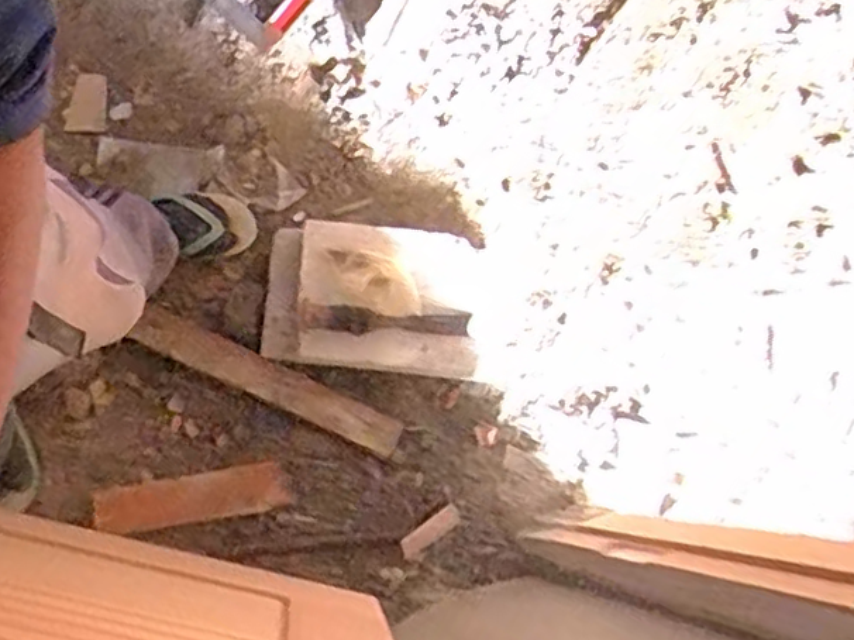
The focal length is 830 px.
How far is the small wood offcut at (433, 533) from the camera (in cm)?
122.9
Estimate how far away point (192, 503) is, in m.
1.218
